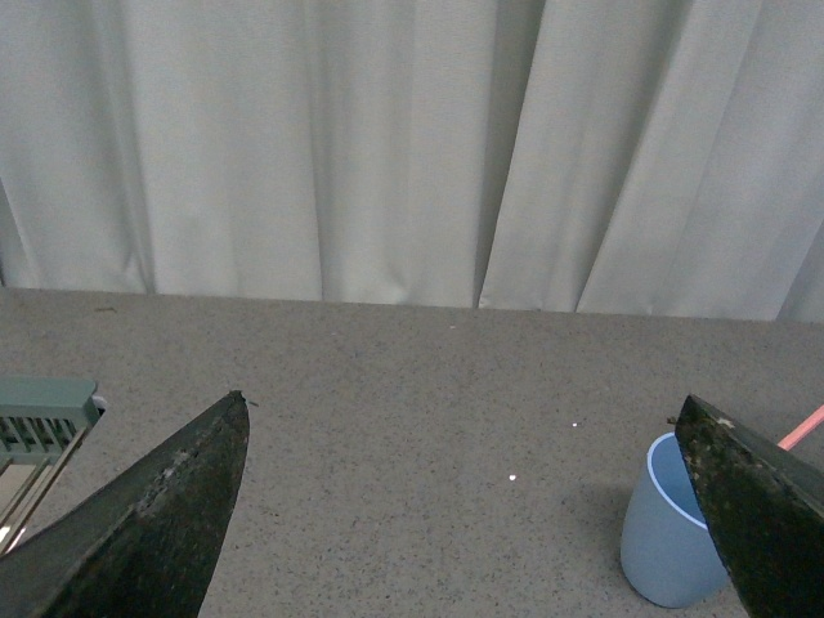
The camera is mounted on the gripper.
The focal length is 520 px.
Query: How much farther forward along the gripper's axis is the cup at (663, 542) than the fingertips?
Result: 12.2 cm
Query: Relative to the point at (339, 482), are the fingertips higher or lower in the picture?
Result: higher
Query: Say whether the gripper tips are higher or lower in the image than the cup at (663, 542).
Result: higher
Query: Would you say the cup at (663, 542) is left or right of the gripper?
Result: right
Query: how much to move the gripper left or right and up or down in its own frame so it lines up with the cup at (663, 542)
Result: right by 14.4 cm; down by 20.9 cm
